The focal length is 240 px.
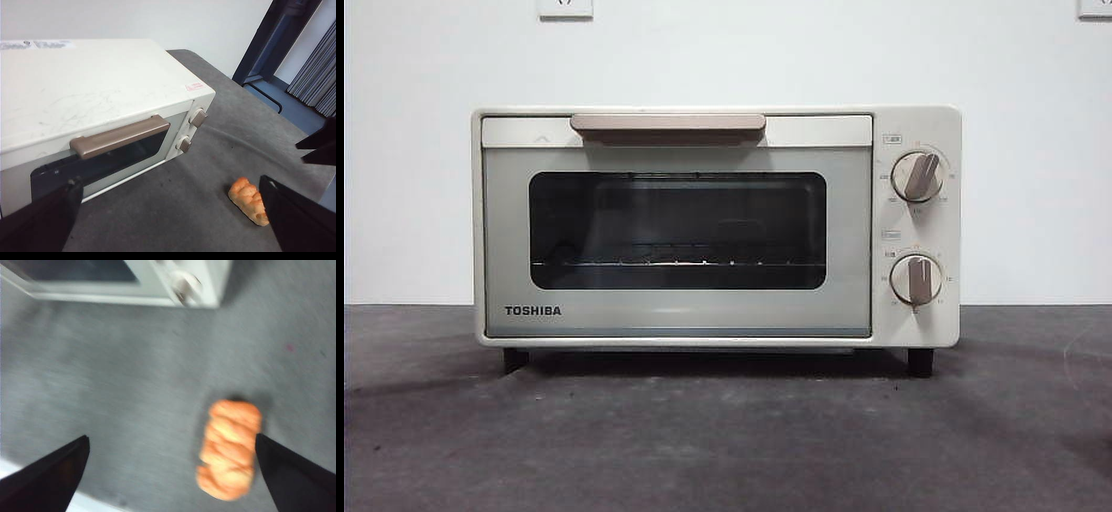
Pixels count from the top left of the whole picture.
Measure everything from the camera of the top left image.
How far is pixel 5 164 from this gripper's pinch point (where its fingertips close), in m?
0.195

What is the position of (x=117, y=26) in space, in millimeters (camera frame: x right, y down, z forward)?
(-185, -343, 817)

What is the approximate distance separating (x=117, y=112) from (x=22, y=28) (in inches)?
19.90

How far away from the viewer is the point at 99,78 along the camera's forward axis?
13.87 inches

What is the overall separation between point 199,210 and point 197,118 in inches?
7.52

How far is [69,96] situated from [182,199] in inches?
12.25

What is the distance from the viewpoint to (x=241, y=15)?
133.1 centimetres

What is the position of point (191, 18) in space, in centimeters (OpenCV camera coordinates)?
(8.6, -47.9, 105.9)

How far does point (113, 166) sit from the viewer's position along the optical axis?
40.1 cm

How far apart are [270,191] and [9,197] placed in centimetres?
28.5

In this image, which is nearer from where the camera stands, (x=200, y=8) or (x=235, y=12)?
(x=200, y=8)

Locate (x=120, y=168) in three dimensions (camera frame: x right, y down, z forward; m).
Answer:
(-0.090, 0.073, 0.416)

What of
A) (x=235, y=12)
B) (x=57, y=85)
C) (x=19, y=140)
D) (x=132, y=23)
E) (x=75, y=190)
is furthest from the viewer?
(x=235, y=12)

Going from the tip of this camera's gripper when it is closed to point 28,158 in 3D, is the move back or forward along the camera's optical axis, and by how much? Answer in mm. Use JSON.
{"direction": "forward", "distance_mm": 123}

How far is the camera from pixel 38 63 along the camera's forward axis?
0.329m

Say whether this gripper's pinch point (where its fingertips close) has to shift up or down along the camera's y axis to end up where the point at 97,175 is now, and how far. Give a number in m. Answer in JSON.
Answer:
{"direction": "down", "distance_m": 0.049}

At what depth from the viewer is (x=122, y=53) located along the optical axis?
1.441 feet

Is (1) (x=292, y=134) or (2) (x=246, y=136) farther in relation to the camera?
(1) (x=292, y=134)

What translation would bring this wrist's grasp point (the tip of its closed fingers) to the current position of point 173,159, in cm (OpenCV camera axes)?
(0.4, 5.2, 45.1)

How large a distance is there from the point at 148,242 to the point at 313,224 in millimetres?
375

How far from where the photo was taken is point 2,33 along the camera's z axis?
1.956 feet

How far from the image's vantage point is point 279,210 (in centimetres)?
9.8

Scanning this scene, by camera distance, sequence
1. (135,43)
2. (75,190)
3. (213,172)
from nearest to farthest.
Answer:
(75,190) → (135,43) → (213,172)

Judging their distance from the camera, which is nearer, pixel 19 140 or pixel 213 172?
pixel 19 140

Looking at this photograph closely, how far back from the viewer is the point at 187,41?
1144 millimetres

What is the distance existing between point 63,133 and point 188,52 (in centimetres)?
98.4

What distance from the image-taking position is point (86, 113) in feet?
0.944
